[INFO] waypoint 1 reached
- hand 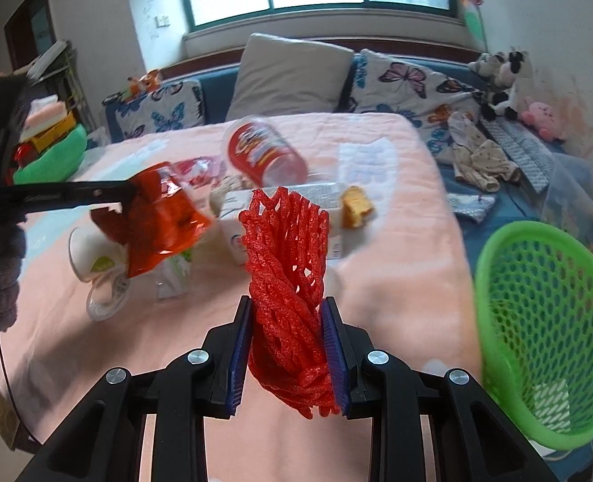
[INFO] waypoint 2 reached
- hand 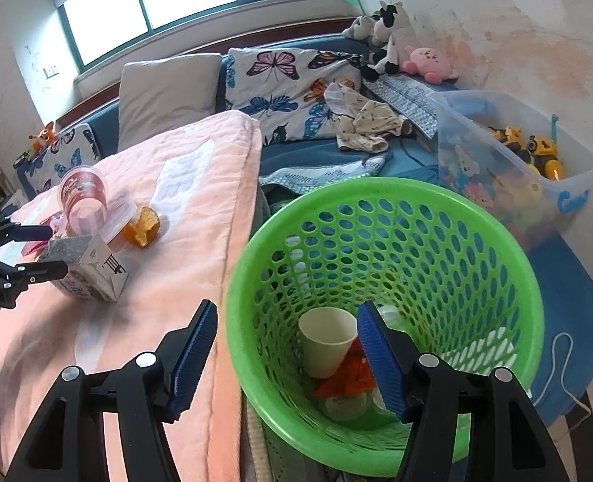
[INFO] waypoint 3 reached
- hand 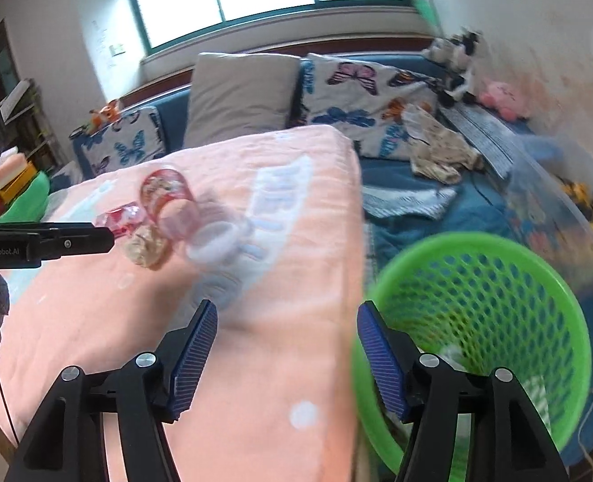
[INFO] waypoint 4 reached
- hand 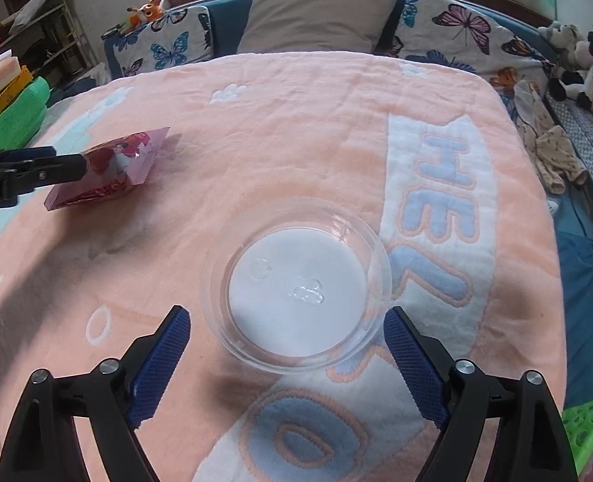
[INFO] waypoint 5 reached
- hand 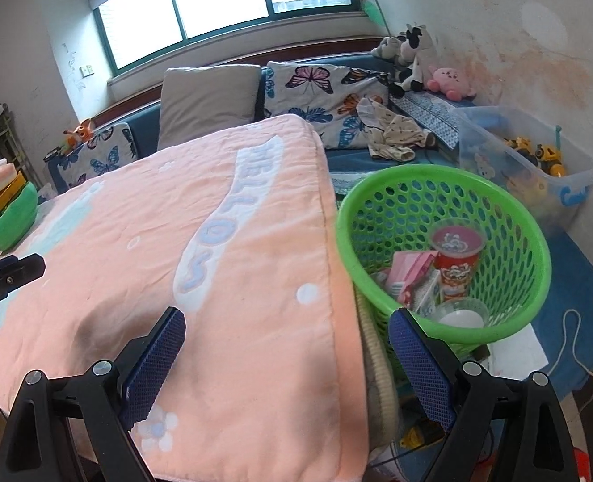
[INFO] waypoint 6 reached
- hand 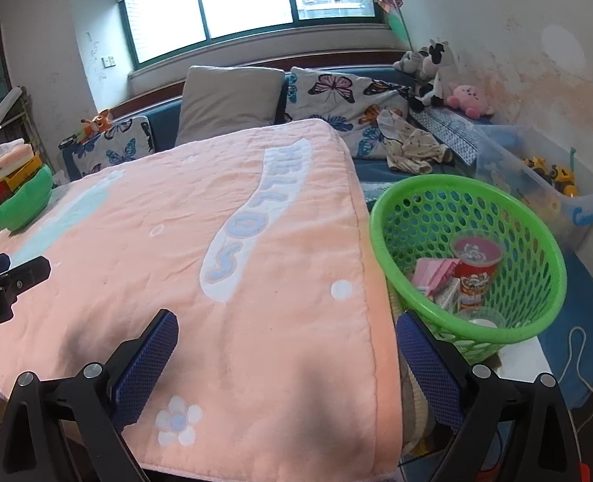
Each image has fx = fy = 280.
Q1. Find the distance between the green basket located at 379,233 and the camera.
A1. 27.9 centimeters

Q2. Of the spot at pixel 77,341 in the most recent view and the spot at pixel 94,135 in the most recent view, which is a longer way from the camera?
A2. the spot at pixel 94,135 in the most recent view

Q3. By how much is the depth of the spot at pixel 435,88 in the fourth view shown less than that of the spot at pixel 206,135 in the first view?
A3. 30.9 centimeters

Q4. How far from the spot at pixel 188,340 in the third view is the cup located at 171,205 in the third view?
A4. 23.8 centimeters

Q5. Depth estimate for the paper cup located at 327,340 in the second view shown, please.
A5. 32.4 centimeters

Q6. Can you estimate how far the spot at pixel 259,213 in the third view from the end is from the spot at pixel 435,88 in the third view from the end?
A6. 24.8 centimeters

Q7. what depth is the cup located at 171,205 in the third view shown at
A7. 28.7 centimeters

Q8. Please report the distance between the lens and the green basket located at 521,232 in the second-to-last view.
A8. 27.2 centimeters

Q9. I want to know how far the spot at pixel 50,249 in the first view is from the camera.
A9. 34.1 centimeters

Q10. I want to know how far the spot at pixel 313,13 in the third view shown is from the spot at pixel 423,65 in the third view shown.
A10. 90.4 centimeters

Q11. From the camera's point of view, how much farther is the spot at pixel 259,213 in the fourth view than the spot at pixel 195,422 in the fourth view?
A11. 6.3 centimeters

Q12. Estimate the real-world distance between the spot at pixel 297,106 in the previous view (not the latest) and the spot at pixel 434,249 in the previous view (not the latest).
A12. 101.4 centimeters

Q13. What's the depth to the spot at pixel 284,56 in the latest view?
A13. 163.7 centimeters

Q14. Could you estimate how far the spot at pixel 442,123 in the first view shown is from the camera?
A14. 92.6 centimeters

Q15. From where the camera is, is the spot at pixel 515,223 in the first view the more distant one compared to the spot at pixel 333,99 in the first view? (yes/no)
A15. no

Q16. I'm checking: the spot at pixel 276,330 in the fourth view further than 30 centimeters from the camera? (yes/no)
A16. no

